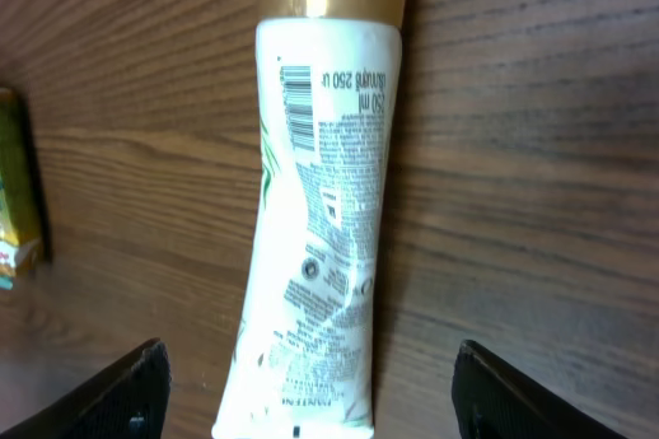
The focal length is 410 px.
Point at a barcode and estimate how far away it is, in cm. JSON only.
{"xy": [294, 74], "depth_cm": 12.2}
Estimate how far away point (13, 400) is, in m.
0.471
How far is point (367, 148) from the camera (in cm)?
12.6
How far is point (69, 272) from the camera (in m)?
0.327
